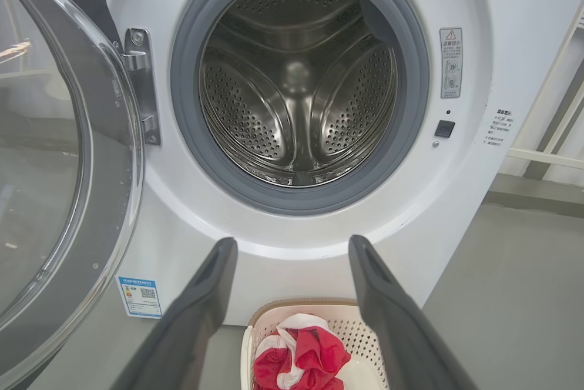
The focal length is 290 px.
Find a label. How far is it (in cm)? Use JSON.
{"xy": [449, 33], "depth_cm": 31.3}
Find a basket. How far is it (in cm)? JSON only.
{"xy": [361, 374], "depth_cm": 49.1}
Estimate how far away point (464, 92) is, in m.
0.341
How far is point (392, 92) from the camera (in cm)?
36.0
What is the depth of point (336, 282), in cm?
47.7
